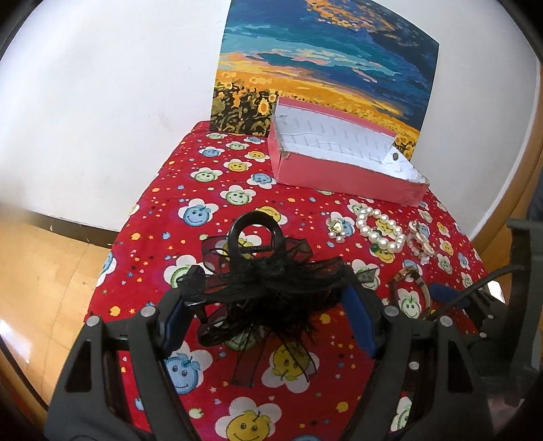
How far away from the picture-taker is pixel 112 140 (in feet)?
1.38

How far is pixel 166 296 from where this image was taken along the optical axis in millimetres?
80

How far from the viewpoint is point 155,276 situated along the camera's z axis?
144mm

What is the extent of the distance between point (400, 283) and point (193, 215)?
8.92 inches

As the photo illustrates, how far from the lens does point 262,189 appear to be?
255 mm

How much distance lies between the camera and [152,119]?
40.7 cm

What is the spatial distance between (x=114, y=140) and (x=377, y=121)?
0.66 metres

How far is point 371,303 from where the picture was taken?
2.96 inches

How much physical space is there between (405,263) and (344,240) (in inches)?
3.29

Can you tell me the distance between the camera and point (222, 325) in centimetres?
9.7

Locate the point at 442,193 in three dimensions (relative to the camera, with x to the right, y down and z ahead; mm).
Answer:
(632, -84, 558)

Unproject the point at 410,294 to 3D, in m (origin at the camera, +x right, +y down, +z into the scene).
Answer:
(0.148, 0.081, 0.168)

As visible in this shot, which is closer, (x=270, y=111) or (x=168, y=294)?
(x=168, y=294)

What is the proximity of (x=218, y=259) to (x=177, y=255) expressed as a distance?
3.6 centimetres

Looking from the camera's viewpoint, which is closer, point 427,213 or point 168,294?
point 168,294

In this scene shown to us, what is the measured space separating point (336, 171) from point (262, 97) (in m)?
0.22

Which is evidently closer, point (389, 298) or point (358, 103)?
point (389, 298)

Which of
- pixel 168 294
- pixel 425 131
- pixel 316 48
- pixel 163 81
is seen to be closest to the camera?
pixel 168 294

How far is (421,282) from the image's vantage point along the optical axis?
18.1cm

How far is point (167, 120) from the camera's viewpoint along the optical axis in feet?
1.36

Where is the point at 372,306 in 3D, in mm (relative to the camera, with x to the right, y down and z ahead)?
(43, 38, 74)

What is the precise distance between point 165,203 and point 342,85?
1.261 ft

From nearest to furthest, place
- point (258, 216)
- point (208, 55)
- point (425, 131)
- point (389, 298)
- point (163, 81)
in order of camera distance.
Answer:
1. point (258, 216)
2. point (389, 298)
3. point (208, 55)
4. point (163, 81)
5. point (425, 131)
